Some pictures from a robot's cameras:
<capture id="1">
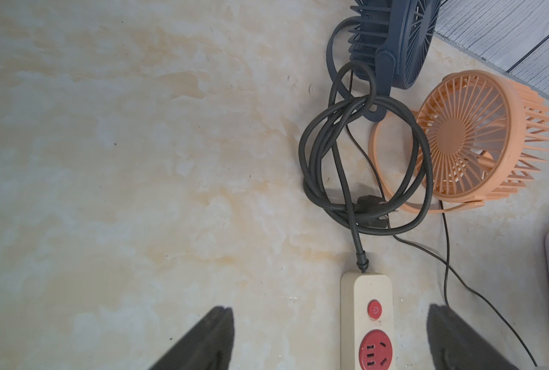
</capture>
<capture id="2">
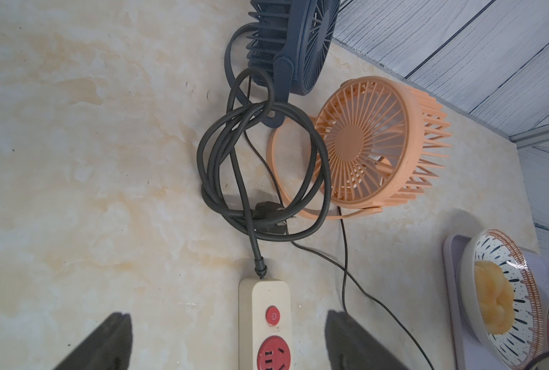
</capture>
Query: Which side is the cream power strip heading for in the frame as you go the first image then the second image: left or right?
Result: Left.
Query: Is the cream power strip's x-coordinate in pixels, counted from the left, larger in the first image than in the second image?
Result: Yes.
